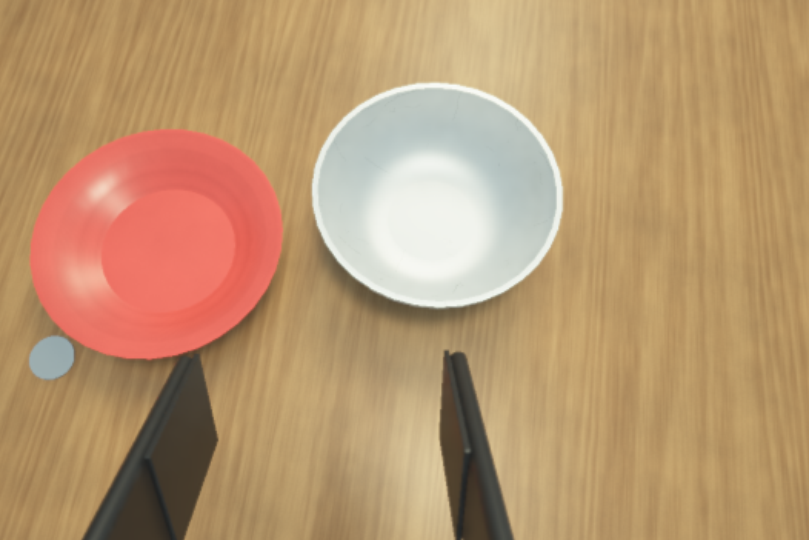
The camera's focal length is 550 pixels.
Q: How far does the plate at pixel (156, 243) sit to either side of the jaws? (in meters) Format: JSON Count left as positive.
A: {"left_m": 0.124}
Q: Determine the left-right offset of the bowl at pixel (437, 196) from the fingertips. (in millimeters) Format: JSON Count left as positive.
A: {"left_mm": -49}
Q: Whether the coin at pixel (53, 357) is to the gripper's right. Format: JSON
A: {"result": false}
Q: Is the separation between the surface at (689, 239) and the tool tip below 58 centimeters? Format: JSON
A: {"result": true}
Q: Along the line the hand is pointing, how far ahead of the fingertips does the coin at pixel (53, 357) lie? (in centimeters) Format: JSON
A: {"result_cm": 18.2}
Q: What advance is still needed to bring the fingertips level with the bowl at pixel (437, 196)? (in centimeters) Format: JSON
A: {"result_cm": 25.3}
